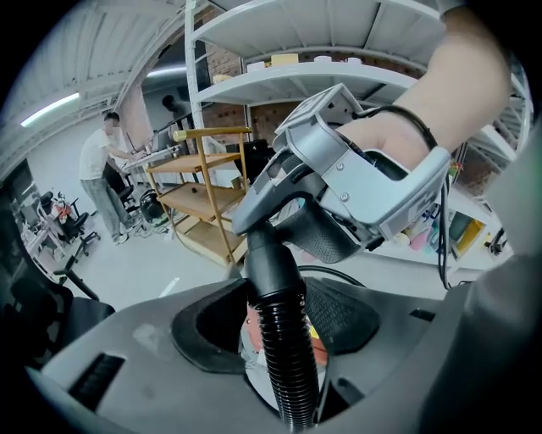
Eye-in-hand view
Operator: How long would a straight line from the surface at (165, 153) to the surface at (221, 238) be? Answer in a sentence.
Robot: Taking depth into account, the surface at (165, 153) and the surface at (221, 238) are 1357 millimetres apart.
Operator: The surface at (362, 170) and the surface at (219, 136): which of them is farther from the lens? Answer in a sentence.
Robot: For the surface at (362, 170) versus the surface at (219, 136), the deeper object is the surface at (219, 136).
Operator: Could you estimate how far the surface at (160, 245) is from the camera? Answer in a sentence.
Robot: The surface at (160, 245) lies at roughly 969 millimetres from the camera.
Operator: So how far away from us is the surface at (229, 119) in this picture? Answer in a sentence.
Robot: The distance from the camera to the surface at (229, 119) is 1108 millimetres.
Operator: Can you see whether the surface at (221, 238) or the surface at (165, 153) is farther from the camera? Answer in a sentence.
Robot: Between the surface at (221, 238) and the surface at (165, 153), the one lying at greater depth is the surface at (165, 153).
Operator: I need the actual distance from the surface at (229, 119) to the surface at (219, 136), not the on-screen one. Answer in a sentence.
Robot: In the real scene, the surface at (229, 119) and the surface at (219, 136) are separated by 248 millimetres, point to point.
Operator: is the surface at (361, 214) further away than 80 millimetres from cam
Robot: Nope
